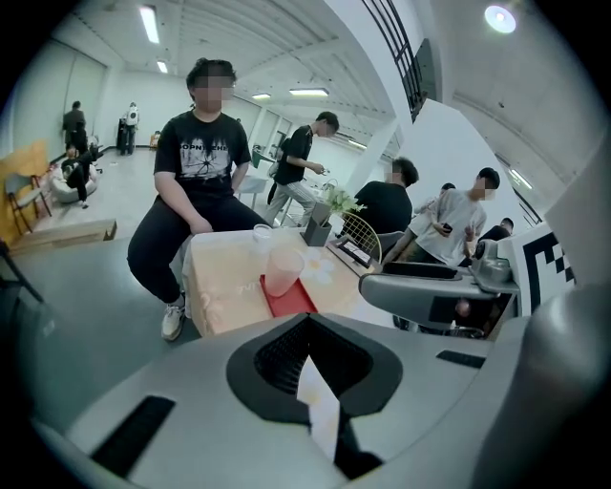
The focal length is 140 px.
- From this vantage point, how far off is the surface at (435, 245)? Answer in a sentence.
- The distance between the lens and the surface at (435, 245) is 1.397 meters.
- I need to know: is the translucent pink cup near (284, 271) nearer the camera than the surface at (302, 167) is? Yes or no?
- yes
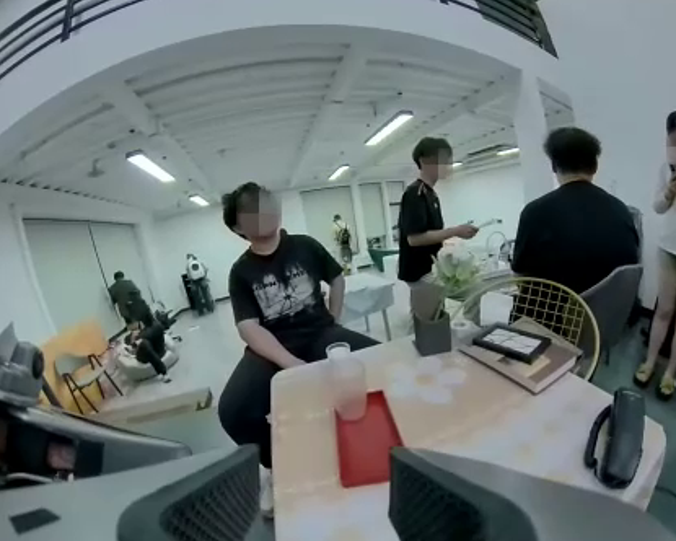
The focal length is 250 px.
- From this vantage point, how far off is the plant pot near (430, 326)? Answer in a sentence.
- The distance between the lens and the plant pot near (430, 326) is 0.569 meters.
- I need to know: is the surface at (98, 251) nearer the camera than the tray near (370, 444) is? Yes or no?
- no
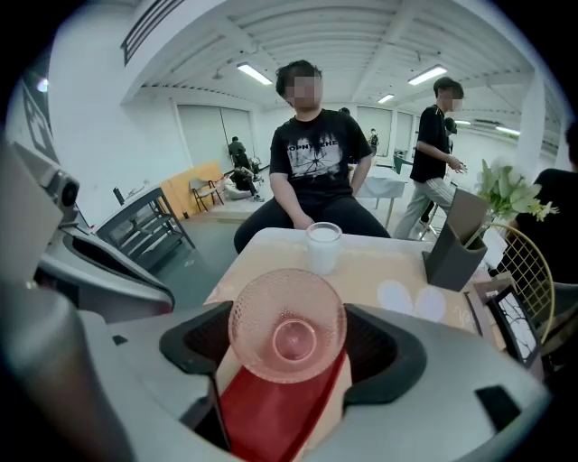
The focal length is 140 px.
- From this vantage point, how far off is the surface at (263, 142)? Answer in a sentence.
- The distance between the lens and the surface at (263, 142) is 4.265 meters.
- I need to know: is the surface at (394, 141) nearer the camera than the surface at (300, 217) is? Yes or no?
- no
